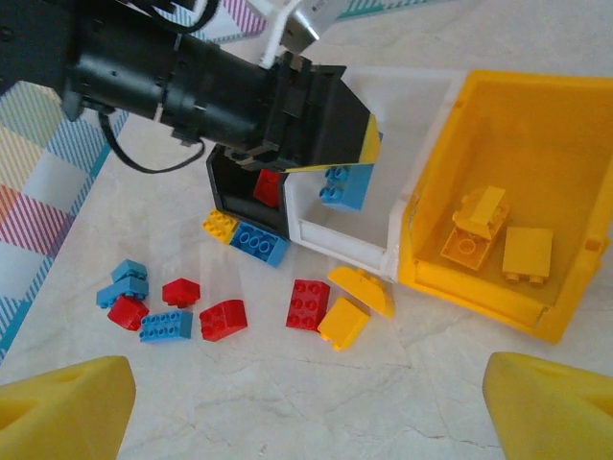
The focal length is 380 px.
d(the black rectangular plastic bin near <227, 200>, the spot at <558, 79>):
0.33 meters
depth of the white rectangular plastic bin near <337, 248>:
0.35 meters
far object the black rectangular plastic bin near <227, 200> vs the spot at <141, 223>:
the spot at <141, 223>
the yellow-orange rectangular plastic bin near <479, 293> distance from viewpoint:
0.28 meters
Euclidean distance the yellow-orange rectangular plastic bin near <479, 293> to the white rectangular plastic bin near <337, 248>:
0.13 meters
